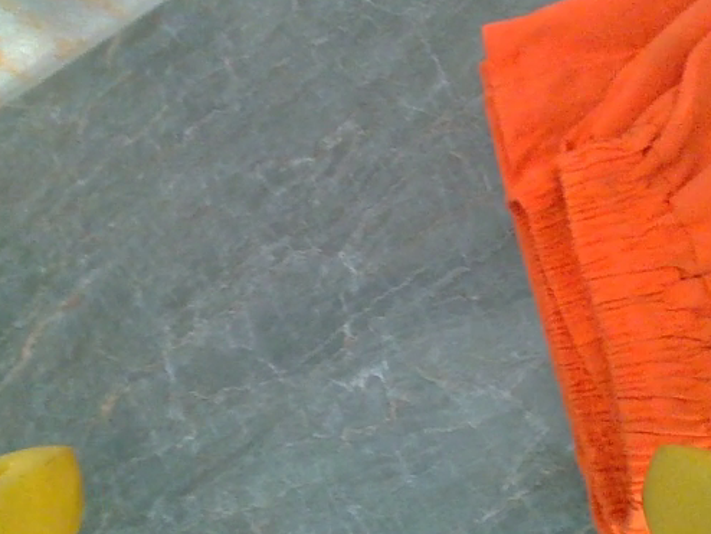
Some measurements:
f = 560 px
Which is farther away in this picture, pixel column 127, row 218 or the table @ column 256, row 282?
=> Pixel column 127, row 218.
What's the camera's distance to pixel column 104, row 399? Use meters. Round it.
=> About 0.40 m.
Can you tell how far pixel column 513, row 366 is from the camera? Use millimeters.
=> About 274 mm.
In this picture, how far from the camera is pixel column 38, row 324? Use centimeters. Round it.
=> About 46 cm.
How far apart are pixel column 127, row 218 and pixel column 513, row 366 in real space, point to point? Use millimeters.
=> About 316 mm.
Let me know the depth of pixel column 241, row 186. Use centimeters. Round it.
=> About 39 cm.
